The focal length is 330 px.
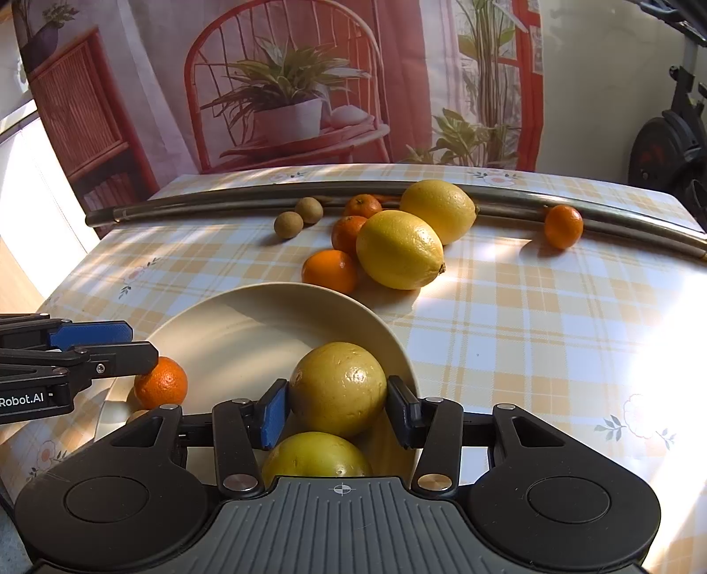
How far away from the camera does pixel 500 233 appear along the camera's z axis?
0.26 m

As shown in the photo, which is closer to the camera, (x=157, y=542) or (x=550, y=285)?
(x=157, y=542)

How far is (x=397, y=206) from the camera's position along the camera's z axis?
302 mm

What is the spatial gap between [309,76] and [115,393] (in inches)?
25.06

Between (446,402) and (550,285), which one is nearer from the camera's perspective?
(446,402)

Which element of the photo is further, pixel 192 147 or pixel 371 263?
pixel 192 147

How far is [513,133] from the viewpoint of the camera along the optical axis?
0.71m

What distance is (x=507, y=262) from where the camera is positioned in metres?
0.24

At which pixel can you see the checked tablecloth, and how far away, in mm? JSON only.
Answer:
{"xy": [508, 318], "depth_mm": 199}

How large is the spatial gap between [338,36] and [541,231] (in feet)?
1.82

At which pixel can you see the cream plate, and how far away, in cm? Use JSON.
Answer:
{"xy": [230, 345], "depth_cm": 22.0}

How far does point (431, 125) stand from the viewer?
677mm

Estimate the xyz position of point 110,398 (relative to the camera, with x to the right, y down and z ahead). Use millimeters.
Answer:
(-151, 60, 174)

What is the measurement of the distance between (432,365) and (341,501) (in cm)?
14.6

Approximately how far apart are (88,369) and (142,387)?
49 millimetres

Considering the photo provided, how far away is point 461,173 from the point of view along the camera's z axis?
1.193ft

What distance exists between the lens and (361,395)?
0.399 feet

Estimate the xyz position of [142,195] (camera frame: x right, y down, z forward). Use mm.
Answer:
(-428, -246, 596)

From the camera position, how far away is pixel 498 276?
228mm

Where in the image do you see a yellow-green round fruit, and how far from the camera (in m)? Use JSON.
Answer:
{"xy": [338, 389], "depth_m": 0.121}
